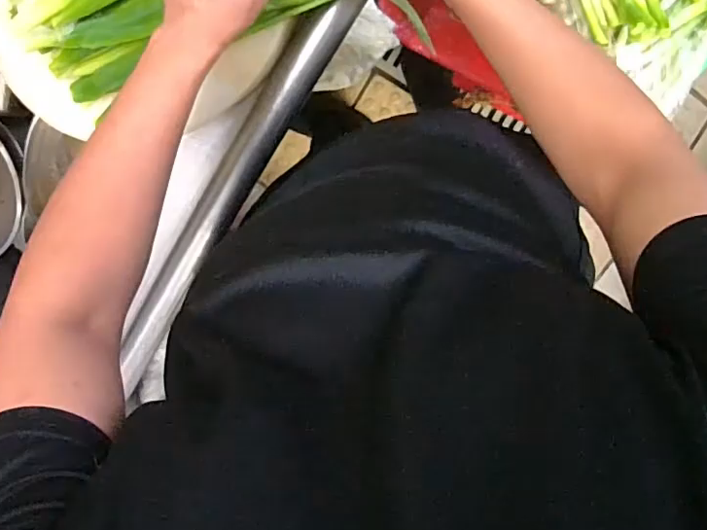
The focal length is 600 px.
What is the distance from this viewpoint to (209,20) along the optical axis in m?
0.402

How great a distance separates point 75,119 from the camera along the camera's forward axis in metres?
0.556

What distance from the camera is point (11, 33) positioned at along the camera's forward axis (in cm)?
51.1

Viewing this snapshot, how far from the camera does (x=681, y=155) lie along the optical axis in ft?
1.144

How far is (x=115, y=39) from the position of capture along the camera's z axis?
0.488 metres

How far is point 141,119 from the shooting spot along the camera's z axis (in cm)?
39.6

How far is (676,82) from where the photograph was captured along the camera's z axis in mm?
649

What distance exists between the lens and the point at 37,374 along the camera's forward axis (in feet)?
1.046
